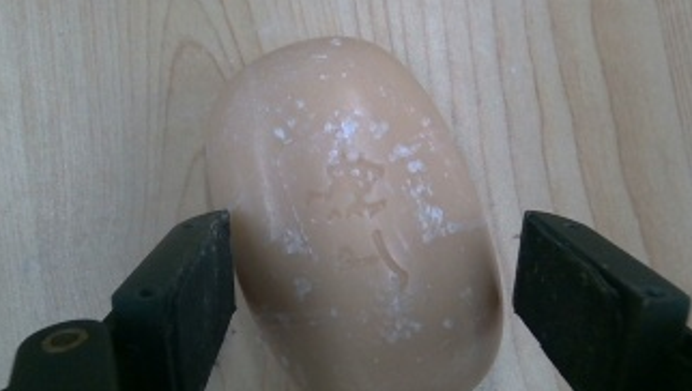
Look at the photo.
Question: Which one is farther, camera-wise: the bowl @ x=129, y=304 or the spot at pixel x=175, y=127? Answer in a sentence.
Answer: No bowl in view, so I can't say.

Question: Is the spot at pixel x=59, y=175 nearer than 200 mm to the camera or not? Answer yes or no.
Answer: yes

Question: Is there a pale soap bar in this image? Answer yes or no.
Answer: yes

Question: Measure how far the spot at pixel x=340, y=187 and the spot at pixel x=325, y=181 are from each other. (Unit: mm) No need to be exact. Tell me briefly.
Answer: Approximately 3 mm.

